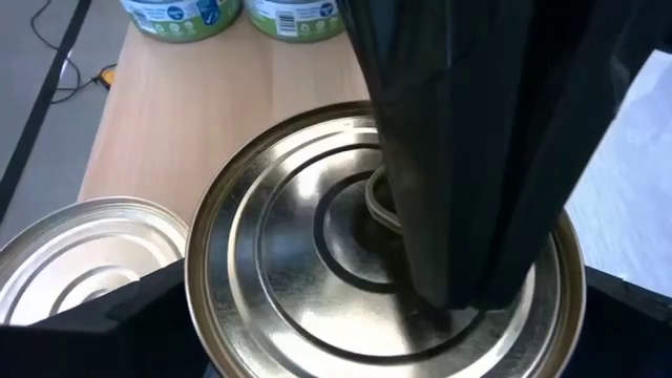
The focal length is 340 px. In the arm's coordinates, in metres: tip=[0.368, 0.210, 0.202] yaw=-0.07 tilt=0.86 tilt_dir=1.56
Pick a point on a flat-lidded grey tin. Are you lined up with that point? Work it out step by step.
Flat-lidded grey tin: pixel (307, 311)
Going straight down, the gripper lands at: (370, 251)
Gap right in the picture ≈ -0.014 m
Gap up in the picture ≈ -0.023 m
Picture right, in the arm's axes = (cos(yaw), sin(yaw)) = (cos(-0.07), sin(-0.07)) = (0.998, -0.070)
Picture up, in the arm's axes = (-sin(yaw), cos(yaw)) = (0.070, 0.998)
Move = gap right * picture right + gap up * picture up = -0.014 * (0.998, -0.070) + (-0.023) * (0.070, 0.998) = (-0.016, -0.022) m
Goal = tip + move = (0.368, 0.210) + (-0.016, -0.022) = (0.352, 0.188) m
Length of the move = sqrt((-0.016)^2 + (-0.022)^2) = 0.027 m
Lined up (within 0.02 m)? 0.027 >= 0.02, so no
